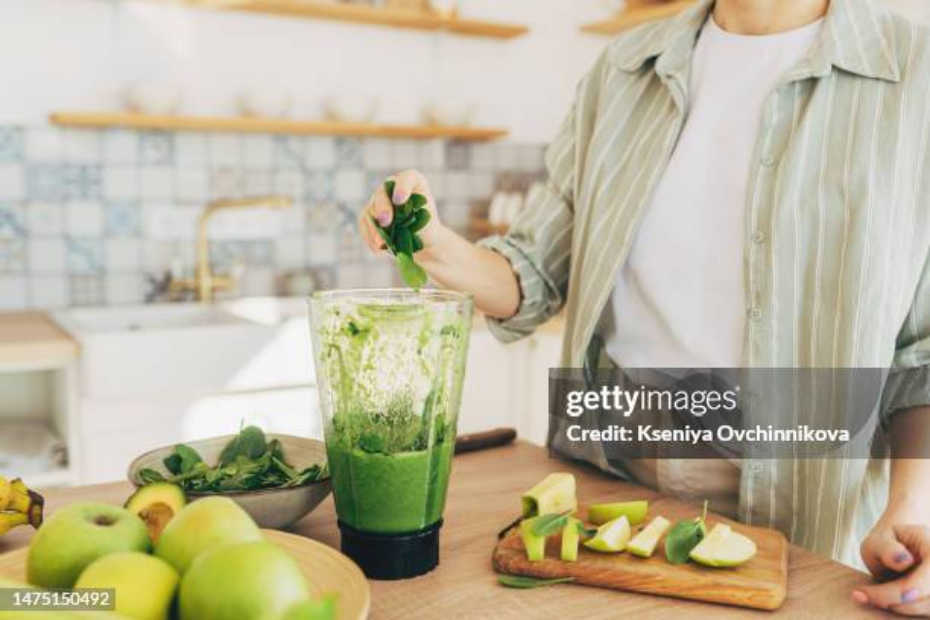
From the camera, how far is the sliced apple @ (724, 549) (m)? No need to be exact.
The sliced apple @ (724, 549) sits about 1.20 m away.
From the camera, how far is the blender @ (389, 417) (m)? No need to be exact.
The blender @ (389, 417) sits about 1.17 m away.
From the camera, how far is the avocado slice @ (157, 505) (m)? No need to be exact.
The avocado slice @ (157, 505) sits about 1.16 m away.
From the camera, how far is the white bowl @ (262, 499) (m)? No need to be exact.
The white bowl @ (262, 499) sits about 1.22 m away.
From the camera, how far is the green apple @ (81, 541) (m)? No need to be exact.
The green apple @ (81, 541) sits about 1.03 m away.
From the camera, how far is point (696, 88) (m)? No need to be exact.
Point (696, 88) sits about 1.63 m away.
